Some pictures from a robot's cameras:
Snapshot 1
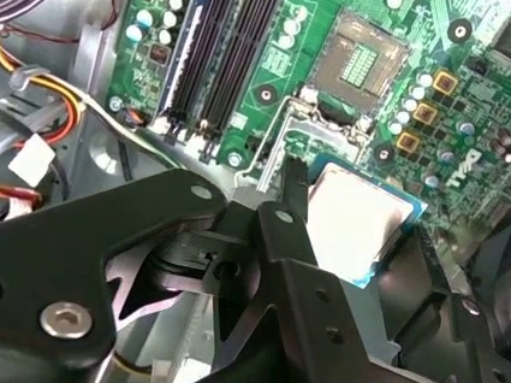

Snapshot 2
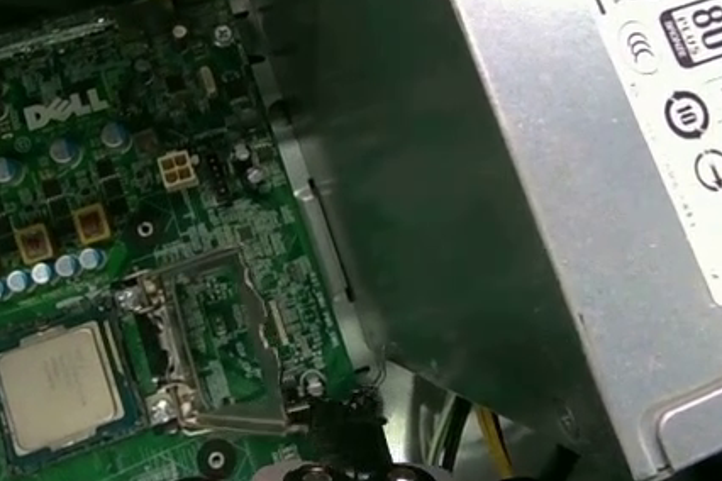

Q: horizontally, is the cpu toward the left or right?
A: Left
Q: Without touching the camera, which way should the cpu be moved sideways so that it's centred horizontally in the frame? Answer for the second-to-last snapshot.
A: Left
